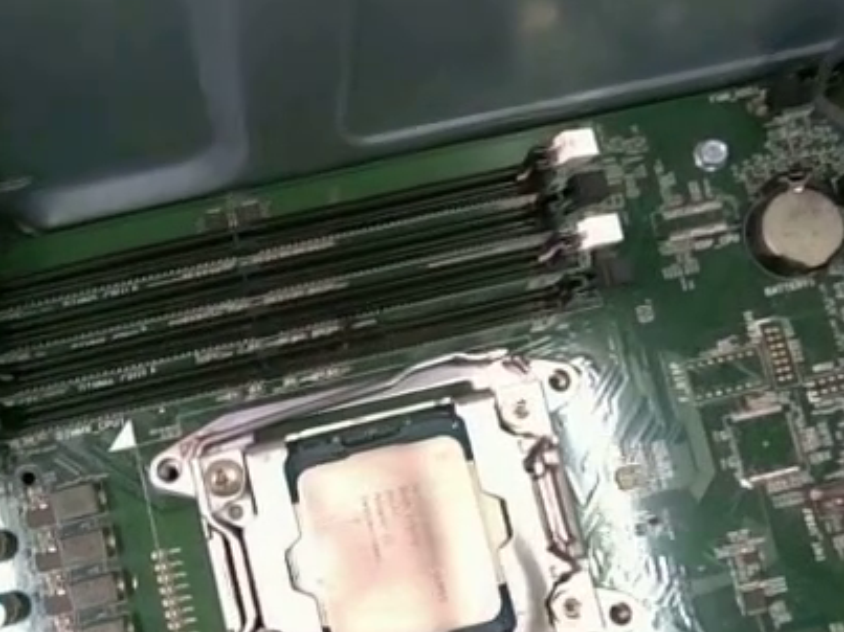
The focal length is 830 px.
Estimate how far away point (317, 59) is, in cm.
15.7
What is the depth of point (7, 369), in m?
0.188
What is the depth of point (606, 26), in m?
0.169
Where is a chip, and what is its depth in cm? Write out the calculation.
Location: (392, 534)
Endpoints: (296, 570), (483, 523)
Apparent size = √((483 − 296)² + (570 − 523)²) = 193 px
Actual size ≈ 4.3 cm
Distance from the camera = focal length × actual size ÷ apparent size = 830 × 4.3 ÷ 193 = 18.5 cm
